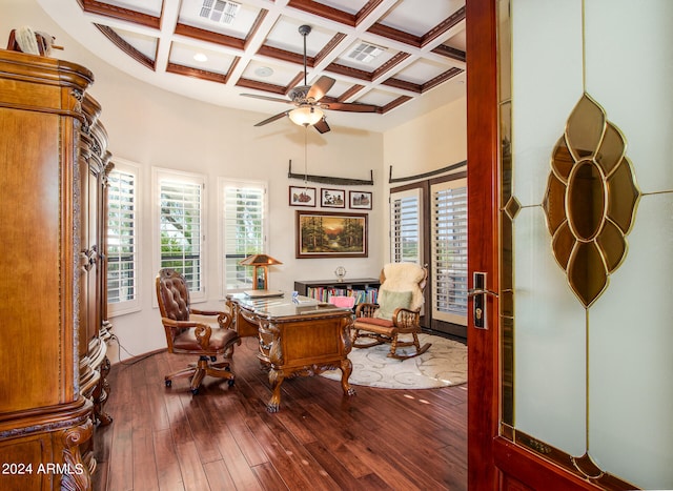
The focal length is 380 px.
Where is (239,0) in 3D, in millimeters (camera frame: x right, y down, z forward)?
(-891, -2244, 3455)

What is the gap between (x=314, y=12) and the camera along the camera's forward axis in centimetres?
363

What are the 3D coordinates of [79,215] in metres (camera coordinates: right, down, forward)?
(-1.07, -0.13, 1.57)

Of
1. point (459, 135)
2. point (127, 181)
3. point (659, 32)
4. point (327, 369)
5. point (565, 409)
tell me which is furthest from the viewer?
point (459, 135)

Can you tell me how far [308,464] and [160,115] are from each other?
15.6 feet

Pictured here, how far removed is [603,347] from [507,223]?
565 mm

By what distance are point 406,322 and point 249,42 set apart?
3727mm

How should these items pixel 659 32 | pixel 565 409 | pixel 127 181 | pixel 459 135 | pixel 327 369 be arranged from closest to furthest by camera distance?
pixel 659 32 → pixel 565 409 → pixel 327 369 → pixel 127 181 → pixel 459 135

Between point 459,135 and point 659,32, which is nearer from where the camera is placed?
point 659,32

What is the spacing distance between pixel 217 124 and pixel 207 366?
146 inches

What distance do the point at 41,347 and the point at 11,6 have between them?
3373mm

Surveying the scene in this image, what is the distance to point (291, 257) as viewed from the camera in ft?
21.2

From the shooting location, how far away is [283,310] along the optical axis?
3.61m

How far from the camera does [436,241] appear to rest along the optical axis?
613cm

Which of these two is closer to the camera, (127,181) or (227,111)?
(127,181)

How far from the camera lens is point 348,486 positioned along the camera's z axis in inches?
85.4

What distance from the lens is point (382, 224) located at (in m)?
7.37

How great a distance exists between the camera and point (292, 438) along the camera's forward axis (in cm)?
272

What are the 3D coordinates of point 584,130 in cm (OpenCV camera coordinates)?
(86, -40, 130)

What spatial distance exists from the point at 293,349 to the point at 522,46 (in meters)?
2.76

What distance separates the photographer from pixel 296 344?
3.37 m

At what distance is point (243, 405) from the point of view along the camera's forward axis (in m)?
3.35
